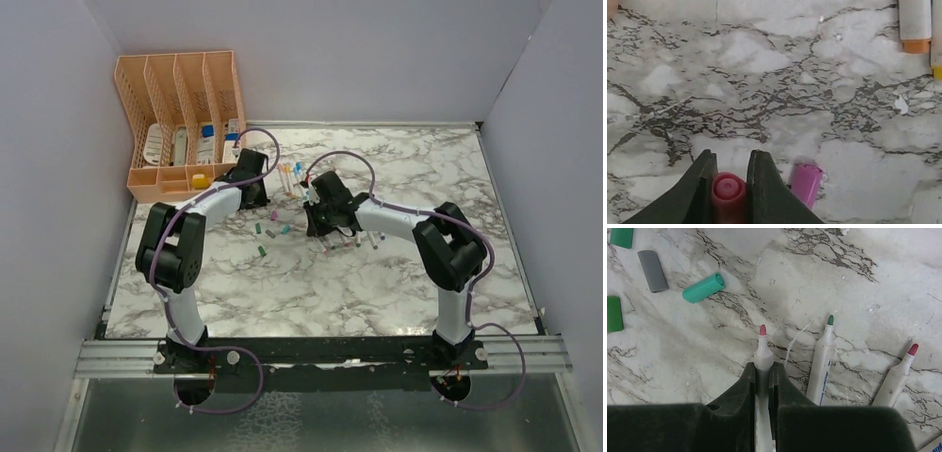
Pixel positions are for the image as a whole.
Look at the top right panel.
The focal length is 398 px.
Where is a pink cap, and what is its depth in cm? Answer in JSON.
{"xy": [726, 215], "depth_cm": 11.8}
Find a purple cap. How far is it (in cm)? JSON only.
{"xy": [805, 183], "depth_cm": 18.4}
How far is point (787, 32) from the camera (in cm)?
17.2
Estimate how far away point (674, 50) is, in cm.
16.6
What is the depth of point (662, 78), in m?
0.17
